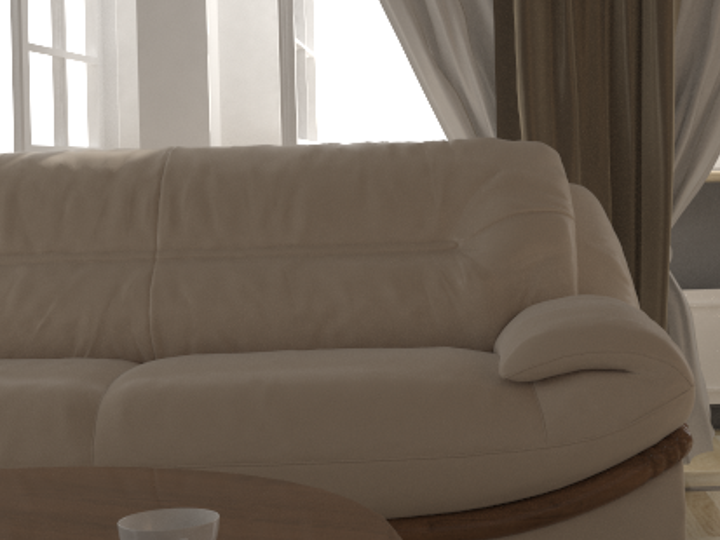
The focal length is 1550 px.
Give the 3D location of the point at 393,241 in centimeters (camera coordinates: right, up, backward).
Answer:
(7, 6, -332)

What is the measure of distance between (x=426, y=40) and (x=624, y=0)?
1.77 feet

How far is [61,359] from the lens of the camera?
3.11m

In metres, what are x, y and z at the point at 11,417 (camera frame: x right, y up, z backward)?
(-0.60, -0.25, -2.78)

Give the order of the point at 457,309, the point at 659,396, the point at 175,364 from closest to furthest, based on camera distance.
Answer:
1. the point at 659,396
2. the point at 175,364
3. the point at 457,309

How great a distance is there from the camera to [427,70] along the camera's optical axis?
4064mm

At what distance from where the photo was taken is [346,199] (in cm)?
335

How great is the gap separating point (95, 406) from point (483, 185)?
3.29 ft

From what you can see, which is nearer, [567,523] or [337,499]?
[337,499]

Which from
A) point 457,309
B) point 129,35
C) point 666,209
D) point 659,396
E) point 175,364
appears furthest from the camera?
point 129,35

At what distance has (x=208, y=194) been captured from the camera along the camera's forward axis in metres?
3.38

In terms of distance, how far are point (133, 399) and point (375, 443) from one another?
1.43ft

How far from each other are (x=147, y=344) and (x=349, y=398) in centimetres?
68

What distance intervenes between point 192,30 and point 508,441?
2137mm

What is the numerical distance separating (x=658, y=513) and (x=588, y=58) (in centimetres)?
158

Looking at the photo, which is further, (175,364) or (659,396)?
(175,364)

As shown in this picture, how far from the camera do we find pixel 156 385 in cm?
281

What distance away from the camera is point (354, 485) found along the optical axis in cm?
272

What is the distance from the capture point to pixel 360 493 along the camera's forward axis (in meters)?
2.72

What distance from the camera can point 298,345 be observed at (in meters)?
3.27

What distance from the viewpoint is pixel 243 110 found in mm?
4820

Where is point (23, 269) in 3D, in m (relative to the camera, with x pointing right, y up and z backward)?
(-0.70, 0.01, -3.33)

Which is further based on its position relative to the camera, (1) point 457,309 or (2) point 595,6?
(2) point 595,6
